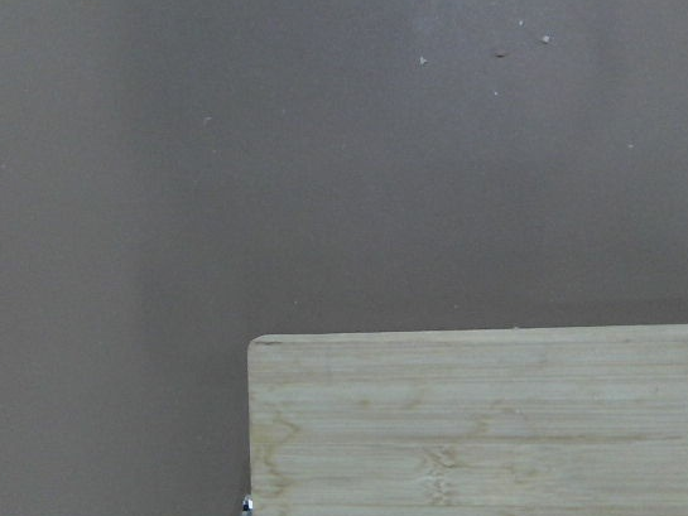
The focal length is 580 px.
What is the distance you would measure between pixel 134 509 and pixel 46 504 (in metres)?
0.041

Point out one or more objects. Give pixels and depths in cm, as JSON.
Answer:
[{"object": "board", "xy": [503, 442], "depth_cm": 21.6}]

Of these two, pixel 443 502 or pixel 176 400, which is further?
pixel 176 400

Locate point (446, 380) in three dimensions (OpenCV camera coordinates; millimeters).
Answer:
(39, 46, 219)

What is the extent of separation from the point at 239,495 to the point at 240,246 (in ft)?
0.343

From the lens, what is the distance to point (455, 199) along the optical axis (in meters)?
0.240

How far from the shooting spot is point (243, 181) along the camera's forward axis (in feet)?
0.828

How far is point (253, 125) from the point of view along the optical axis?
25.2 centimetres

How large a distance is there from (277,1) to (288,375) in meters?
0.158

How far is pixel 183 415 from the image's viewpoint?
0.253 meters

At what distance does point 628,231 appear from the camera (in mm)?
230

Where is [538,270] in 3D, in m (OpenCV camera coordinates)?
(0.079, 0.005, 0.235)

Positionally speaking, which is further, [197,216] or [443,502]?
[197,216]

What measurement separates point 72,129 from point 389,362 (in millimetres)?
174

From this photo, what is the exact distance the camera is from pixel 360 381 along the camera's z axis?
22.4 cm

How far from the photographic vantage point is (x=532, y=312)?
0.234 m

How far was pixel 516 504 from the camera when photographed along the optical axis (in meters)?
0.214

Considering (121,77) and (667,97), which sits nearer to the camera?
(667,97)
